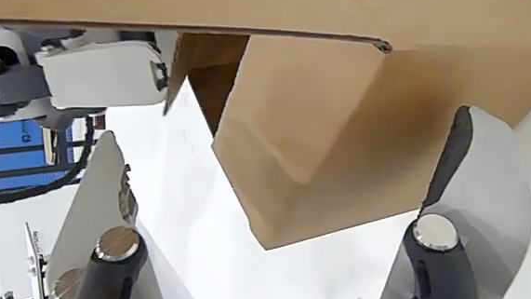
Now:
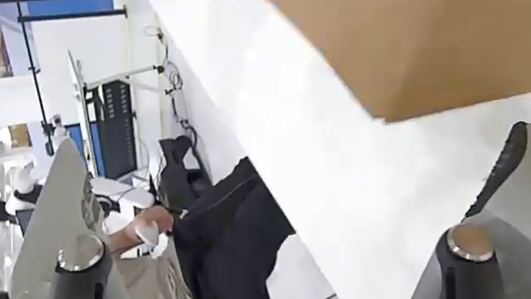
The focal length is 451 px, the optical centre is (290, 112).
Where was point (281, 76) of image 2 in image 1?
[220, 234]
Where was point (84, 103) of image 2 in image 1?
[39, 277]
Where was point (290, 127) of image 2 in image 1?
[230, 276]
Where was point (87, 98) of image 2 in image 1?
[43, 271]
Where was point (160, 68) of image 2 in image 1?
hidden
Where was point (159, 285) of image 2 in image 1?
out of view
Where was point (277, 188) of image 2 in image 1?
out of view
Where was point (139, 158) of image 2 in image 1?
out of view
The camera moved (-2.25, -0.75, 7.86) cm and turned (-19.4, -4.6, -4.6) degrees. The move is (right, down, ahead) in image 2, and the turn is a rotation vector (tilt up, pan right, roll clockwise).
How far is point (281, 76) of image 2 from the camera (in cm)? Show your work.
Match in image 1: (220, 234)
Lens distortion: small
Corrected for the turn = (220, 234) rotated by (19.4, 4.6, 4.6) degrees = (255, 74)
Shift in x = 255 - 281 = -26 px
Pixels from centre = 255 - 290 = -35 px
Depth = (focal length * move right - pixels from centre * move ahead) / shift = (451 * (-2.25) - (-35) * 7.86) / (-26) = (-1014.75 - (-275.1)) / (-26) = -739.65 / (-26) = 28.4 cm
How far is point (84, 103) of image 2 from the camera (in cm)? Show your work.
Match in image 1: (39, 277)
Lens distortion: small
Corrected for the turn = (39, 277) rotated by (19.4, 4.6, 4.6) degrees = (91, 97)
Shift in x = 91 - 84 = 7 px, too small to triangulate
Estimated depth ≈ 254.3 cm
